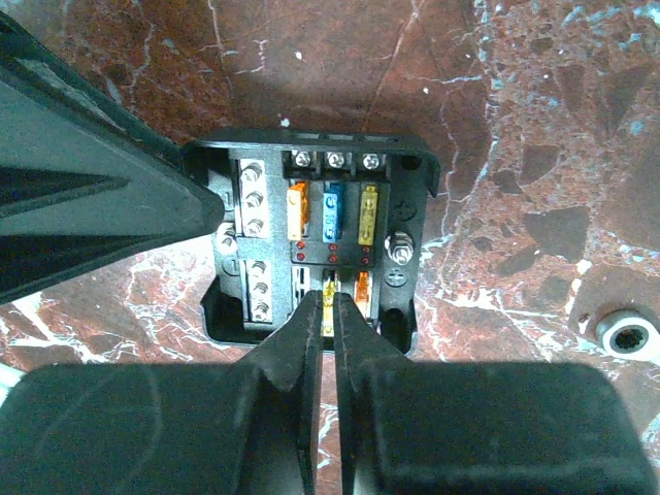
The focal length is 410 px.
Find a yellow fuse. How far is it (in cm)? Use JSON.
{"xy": [369, 195], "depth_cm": 13.6}
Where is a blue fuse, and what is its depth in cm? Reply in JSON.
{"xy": [333, 196], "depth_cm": 13.6}
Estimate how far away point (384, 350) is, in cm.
8.9
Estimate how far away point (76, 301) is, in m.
0.209
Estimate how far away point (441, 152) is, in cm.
15.8
